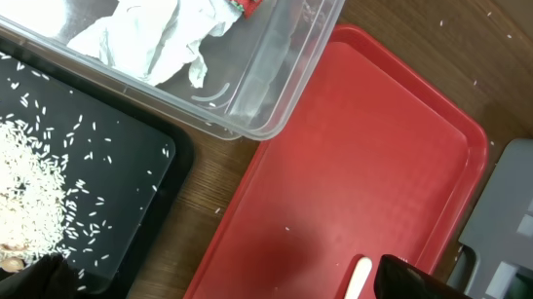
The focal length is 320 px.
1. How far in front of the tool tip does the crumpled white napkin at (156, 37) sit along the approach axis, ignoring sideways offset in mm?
194 millimetres
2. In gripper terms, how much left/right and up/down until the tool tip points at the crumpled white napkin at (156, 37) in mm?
Left by 53 millimetres; up by 49 millimetres
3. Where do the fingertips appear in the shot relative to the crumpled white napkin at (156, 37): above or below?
Below
